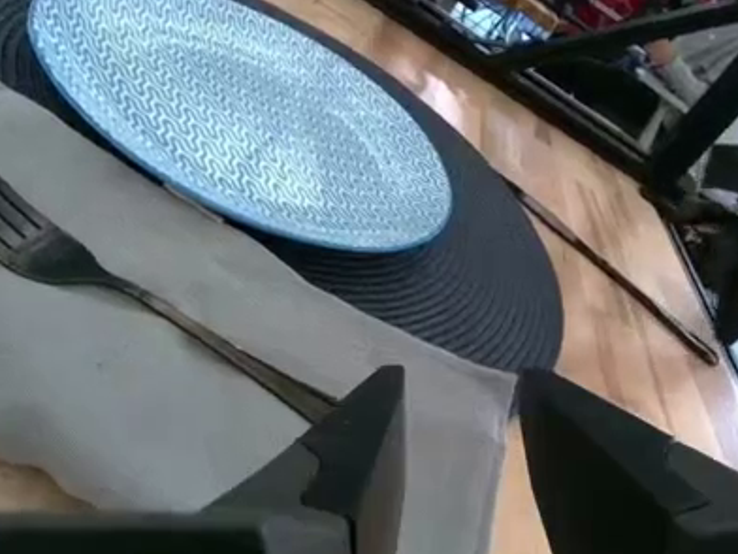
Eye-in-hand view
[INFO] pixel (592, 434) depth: 7 cm
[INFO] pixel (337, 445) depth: 7 cm
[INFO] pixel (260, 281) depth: 23 cm
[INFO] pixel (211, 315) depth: 21 cm
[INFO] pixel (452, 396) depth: 23 cm
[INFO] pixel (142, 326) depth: 19 cm
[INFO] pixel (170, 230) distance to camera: 22 cm
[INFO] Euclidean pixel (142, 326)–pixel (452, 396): 11 cm
